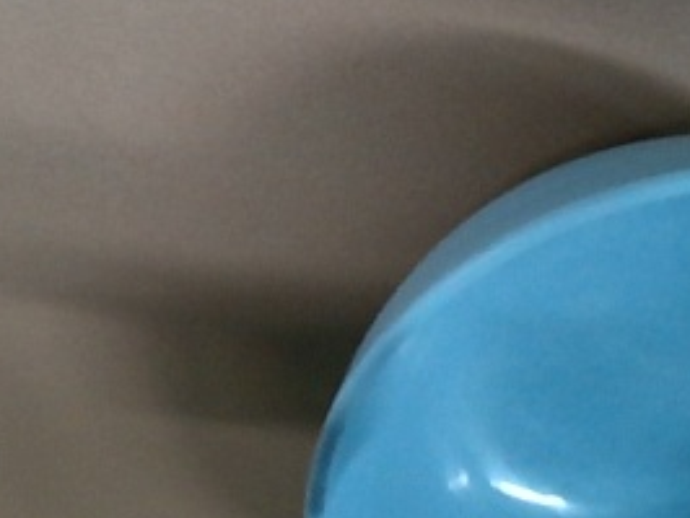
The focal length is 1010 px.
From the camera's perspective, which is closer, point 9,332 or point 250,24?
point 250,24

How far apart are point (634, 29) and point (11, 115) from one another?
4.66 inches

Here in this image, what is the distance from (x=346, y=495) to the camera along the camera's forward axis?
0.181 meters

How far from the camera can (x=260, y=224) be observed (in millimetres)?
202

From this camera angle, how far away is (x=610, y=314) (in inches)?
8.10

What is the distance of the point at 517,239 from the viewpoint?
0.476ft

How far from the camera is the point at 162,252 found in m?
0.206

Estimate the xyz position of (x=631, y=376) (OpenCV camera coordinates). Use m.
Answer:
(0.061, 0.025, 0.213)

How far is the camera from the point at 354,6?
0.180 m

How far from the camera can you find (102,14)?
18.3 cm

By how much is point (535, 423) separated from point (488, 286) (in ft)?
0.117

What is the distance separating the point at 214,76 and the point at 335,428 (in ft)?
0.232

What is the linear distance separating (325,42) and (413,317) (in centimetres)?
6.0

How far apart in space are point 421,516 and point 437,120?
0.262 ft

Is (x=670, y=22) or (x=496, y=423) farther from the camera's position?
(x=496, y=423)

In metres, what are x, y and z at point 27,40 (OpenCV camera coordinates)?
(-0.059, -0.041, 0.186)

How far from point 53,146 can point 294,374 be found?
0.070 m

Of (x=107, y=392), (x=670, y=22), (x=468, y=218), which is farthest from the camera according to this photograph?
(x=107, y=392)

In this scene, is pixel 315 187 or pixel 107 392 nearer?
pixel 315 187

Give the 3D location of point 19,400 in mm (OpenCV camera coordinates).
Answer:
(-72, 31, 226)

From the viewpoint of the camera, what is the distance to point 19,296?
21.3cm

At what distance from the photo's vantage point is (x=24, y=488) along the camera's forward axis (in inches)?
9.35

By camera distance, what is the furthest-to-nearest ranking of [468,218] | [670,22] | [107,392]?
[107,392] > [468,218] > [670,22]
